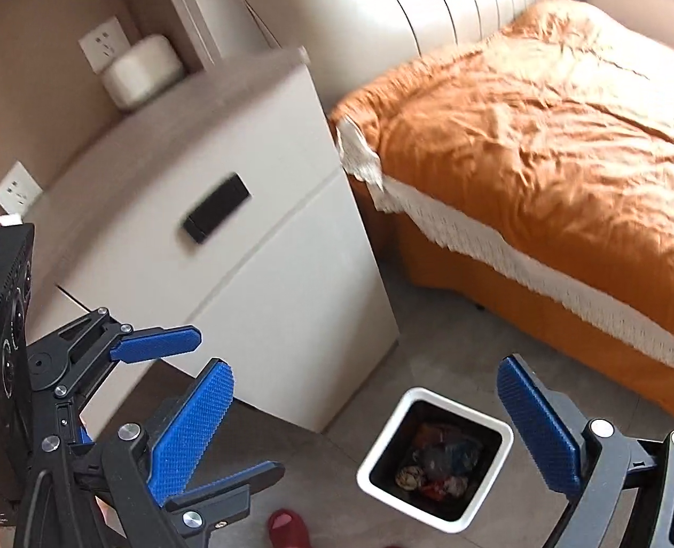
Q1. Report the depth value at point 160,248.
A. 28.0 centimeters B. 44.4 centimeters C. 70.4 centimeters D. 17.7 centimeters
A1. A

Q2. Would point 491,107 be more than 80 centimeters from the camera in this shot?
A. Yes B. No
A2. B

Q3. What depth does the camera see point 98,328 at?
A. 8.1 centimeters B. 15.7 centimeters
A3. B

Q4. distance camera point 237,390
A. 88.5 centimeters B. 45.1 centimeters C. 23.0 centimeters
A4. B

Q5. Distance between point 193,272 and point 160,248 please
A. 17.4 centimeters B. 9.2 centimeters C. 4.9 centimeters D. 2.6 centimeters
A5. C

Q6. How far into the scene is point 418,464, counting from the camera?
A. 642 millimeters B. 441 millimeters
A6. A

